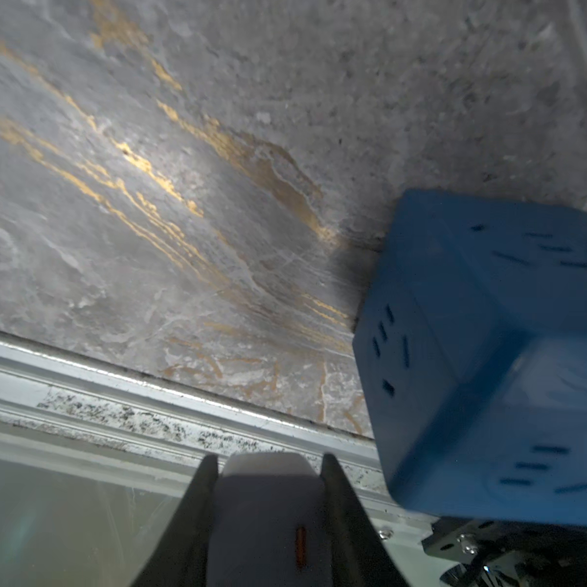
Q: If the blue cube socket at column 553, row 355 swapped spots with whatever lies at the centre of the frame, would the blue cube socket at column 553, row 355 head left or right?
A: Left.
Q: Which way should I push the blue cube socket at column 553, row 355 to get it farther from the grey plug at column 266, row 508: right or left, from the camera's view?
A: Right.
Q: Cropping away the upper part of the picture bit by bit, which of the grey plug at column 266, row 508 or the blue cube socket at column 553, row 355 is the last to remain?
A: The grey plug.
